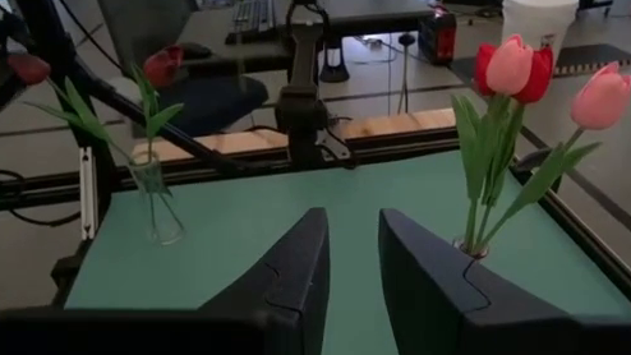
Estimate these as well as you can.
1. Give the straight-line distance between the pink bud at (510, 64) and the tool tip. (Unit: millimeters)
It's 274 mm.
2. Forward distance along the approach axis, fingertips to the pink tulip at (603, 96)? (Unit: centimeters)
I'd say 19.3 cm.
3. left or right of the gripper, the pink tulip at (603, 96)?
It's right for the pink tulip at (603, 96).
